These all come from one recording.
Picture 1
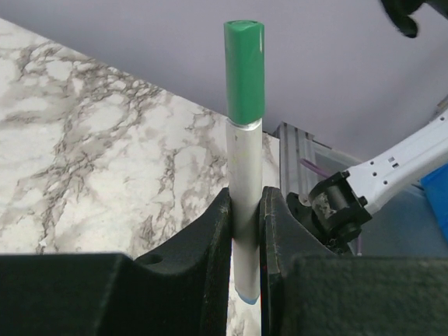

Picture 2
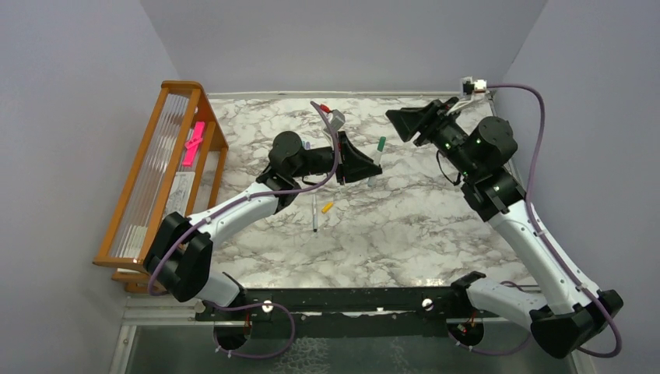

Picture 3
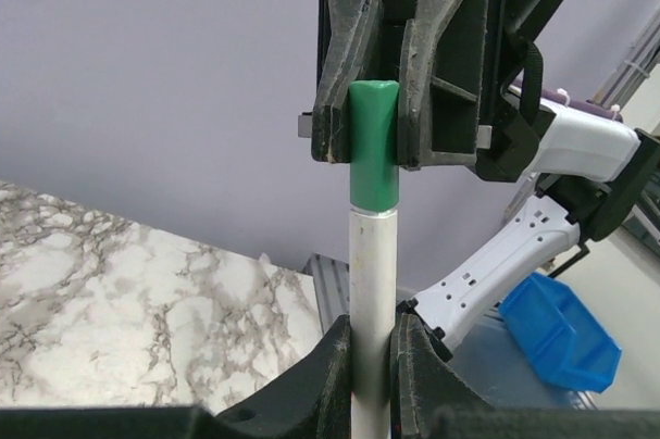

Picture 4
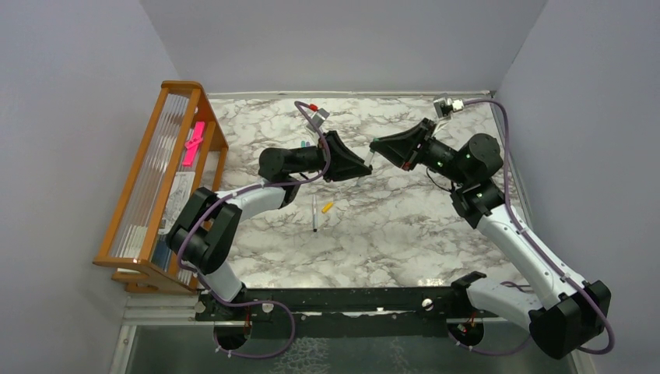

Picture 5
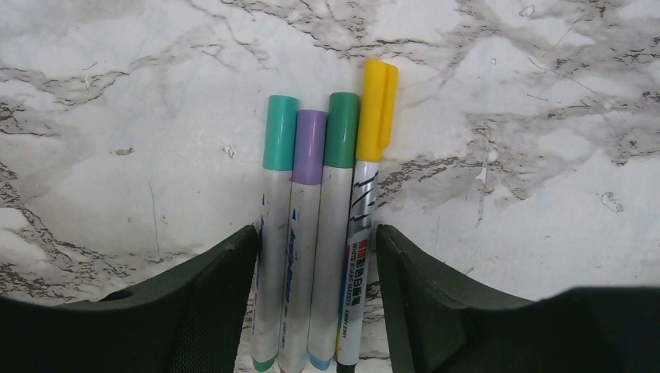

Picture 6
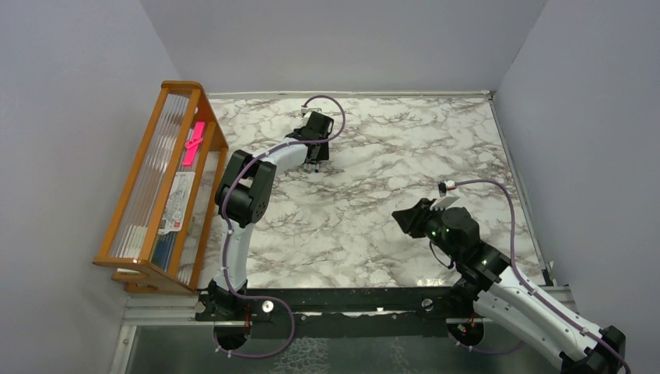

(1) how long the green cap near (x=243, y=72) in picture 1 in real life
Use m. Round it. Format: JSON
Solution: {"value_m": 0.03}
